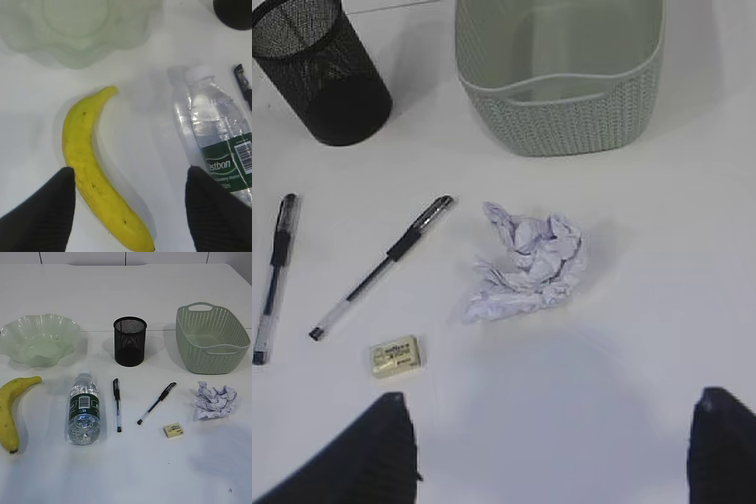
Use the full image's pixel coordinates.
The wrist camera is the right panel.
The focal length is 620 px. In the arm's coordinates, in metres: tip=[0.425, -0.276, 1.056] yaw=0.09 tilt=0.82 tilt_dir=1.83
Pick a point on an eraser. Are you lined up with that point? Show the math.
Eraser: pixel (395, 356)
Spot straight below the gripper: (619, 485)
Error right in the image ≈ -0.153 m
Error up in the image ≈ 0.089 m
Image right, in the arm's axes = (cos(yaw), sin(yaw)) = (cos(0.09), sin(0.09)) = (0.996, 0.090)
Image up, in the arm's axes = (-sin(yaw), cos(yaw)) = (-0.090, 0.996)
Move = error right × image right + error up × image up = -0.153 × (0.996, 0.090) + 0.089 × (-0.090, 0.996) = (-0.160, 0.075) m
Target = tip + move = (0.425, -0.276) + (-0.160, 0.075) = (0.265, -0.201) m
Distance to move = √((-0.160)² + 0.075²) = 0.177 m
Lined up (within 0.02 m)? 0.177 ≥ 0.02, so no
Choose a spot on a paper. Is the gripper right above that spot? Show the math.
Paper: pixel (533, 265)
Spot straight below the gripper: (619, 485)
Error right in the image ≈ -0.052 m
Error up in the image ≈ 0.146 m
Image right, in the arm's axes = (cos(yaw), sin(yaw)) = (cos(0.09), sin(0.09)) = (0.996, 0.090)
Image up, in the arm's axes = (-sin(yaw), cos(yaw)) = (-0.090, 0.996)
Move = error right × image right + error up × image up = -0.052 × (0.996, 0.090) + 0.146 × (-0.090, 0.996) = (-0.065, 0.141) m
Target = tip + move = (0.425, -0.276) + (-0.065, 0.141) = (0.360, -0.135) m
Distance to move = √((-0.065)² + 0.141²) = 0.155 m
Lined up (within 0.02 m)? 0.155 ≥ 0.02, so no
